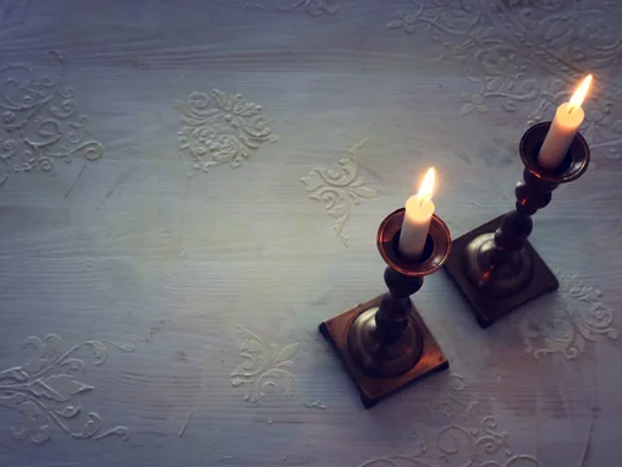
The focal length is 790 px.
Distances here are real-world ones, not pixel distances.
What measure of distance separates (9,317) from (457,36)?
849mm

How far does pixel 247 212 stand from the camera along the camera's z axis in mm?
1210

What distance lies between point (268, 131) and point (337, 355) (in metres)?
0.38

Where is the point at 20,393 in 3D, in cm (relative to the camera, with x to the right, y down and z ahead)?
(-41, 22, 109)

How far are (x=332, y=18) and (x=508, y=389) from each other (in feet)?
2.23

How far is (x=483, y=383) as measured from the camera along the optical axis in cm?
112

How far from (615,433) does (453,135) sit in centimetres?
51

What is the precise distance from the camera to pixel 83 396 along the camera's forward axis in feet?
3.60

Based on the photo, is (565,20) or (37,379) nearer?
(37,379)

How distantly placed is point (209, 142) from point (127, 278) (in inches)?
10.0

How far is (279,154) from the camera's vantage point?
1249mm

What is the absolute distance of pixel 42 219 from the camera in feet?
3.89

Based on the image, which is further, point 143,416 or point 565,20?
point 565,20

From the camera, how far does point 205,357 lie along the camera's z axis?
3.68ft

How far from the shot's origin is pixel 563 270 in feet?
3.89

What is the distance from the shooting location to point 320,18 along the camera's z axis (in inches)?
53.0

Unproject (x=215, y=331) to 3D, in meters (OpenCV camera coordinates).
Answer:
(-0.14, 0.14, 1.13)

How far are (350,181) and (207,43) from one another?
0.35 meters

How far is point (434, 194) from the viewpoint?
1.23 m

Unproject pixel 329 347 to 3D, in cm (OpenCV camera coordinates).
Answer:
(3, 17, 113)

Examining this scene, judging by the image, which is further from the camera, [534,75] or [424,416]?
[534,75]
